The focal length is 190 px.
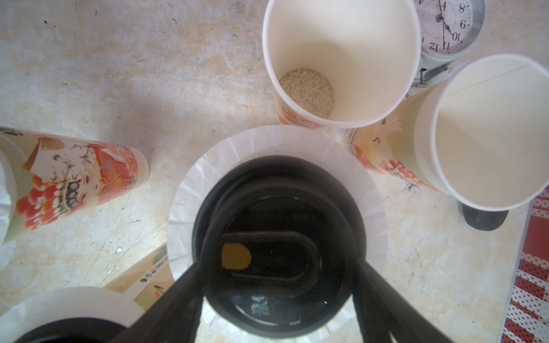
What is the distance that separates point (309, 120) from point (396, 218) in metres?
0.26

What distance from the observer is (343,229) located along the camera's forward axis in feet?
0.29

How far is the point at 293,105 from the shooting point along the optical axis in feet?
0.35

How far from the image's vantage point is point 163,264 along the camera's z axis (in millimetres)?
178

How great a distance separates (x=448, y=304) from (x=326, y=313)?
367 millimetres

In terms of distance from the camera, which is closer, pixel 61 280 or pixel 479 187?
pixel 479 187

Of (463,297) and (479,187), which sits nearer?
(479,187)

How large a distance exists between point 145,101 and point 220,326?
27.3 centimetres

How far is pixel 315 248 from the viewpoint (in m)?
0.09

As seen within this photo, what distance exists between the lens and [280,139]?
0.330ft

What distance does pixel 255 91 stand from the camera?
0.27 m

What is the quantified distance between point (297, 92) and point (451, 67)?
0.739 ft

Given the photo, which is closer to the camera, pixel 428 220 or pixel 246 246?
pixel 246 246

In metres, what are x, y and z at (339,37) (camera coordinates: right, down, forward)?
(0.051, -0.099, 0.155)

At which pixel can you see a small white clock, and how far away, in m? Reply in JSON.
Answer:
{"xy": [445, 26], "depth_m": 0.236}

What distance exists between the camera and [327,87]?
21.7 cm

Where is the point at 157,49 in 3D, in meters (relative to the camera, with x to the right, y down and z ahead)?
(-0.161, -0.149, 0.258)

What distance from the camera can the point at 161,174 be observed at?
26.9cm
